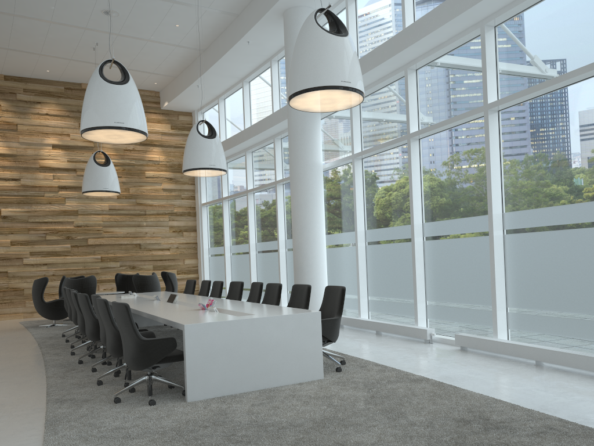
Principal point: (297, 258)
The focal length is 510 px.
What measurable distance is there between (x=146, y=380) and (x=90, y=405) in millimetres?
540

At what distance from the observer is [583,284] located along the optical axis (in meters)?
5.65

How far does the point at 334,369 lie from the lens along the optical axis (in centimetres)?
598

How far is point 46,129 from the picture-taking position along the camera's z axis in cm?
1455

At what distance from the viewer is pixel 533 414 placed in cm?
404

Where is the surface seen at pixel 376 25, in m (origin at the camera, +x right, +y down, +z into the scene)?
(1.39, -4.05, 8.97)

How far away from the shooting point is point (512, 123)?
21.2ft

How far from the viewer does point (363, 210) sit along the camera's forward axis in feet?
31.2

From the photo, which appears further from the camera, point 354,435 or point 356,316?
point 356,316

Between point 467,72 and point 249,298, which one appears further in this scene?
point 249,298

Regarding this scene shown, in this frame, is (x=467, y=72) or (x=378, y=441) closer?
(x=378, y=441)

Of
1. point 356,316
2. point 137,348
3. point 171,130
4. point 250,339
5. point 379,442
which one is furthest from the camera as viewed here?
point 171,130

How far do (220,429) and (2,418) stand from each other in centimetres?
212

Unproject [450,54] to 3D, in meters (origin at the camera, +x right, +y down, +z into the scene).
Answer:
(2.21, -2.93, 7.40)

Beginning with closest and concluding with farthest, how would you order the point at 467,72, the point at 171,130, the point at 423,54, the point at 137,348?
the point at 137,348 → the point at 467,72 → the point at 423,54 → the point at 171,130

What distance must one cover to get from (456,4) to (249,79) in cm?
786

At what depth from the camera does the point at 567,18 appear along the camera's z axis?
571cm

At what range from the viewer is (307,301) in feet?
22.0

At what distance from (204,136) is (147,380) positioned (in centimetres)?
599

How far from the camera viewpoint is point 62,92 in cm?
1475

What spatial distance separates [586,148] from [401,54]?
3.21 metres

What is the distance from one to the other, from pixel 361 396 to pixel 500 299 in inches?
112

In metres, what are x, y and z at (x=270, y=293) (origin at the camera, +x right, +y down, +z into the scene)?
(-0.39, 0.52, 7.69)
